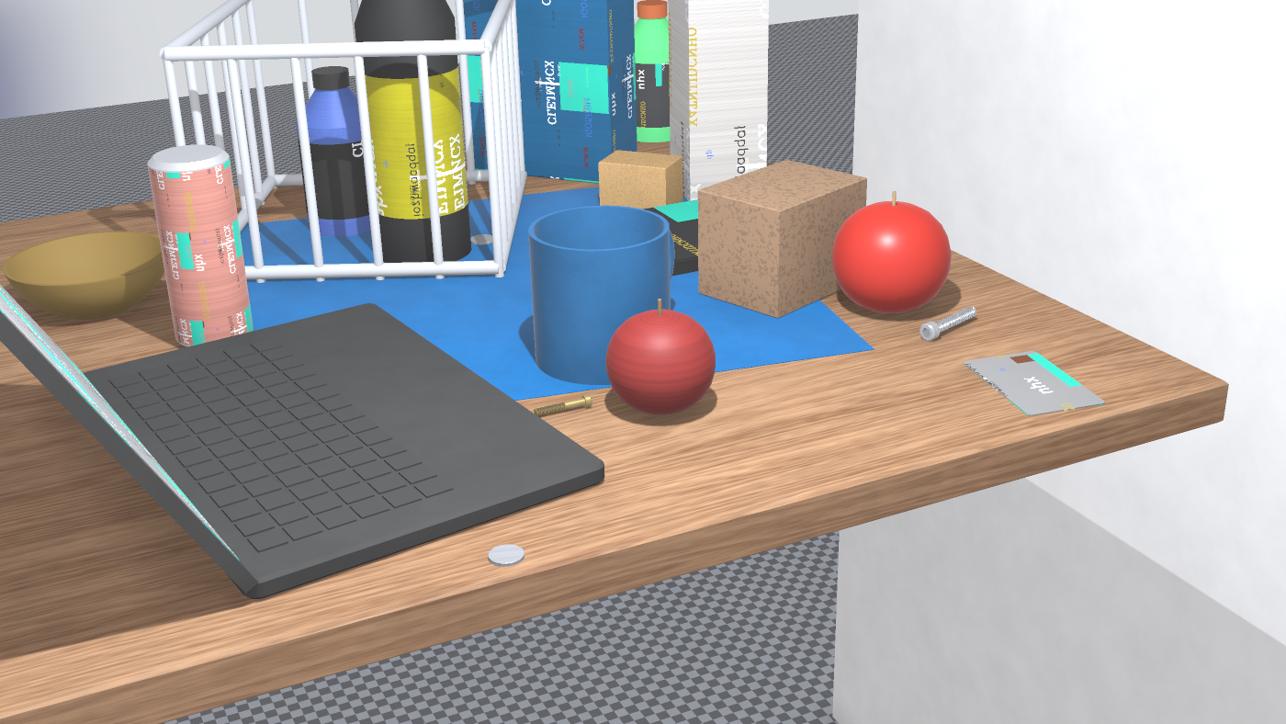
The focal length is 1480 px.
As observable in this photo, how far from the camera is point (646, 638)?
7.172ft

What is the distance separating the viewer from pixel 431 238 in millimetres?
1159

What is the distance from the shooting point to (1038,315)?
1.05 m

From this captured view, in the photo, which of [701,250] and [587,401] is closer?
[587,401]

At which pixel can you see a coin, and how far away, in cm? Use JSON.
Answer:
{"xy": [506, 555], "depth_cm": 76.4}

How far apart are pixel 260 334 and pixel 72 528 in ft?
0.80

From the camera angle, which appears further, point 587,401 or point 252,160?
point 252,160

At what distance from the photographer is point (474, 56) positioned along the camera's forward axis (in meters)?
1.36

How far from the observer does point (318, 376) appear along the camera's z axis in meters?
0.95

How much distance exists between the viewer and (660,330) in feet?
2.91

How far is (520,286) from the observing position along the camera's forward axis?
112.4 centimetres

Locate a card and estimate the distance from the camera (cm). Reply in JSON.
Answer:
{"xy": [1033, 383], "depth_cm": 94.4}

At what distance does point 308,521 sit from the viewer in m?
0.78

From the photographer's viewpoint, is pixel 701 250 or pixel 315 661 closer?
pixel 315 661

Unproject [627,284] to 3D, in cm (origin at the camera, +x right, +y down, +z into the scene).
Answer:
(-1.0, -4.9, 93.3)

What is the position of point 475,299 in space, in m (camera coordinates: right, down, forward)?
(-0.125, -0.047, 1.101)

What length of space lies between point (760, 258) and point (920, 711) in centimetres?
93.4

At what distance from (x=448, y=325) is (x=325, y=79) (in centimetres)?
27.9

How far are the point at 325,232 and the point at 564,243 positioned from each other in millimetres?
320
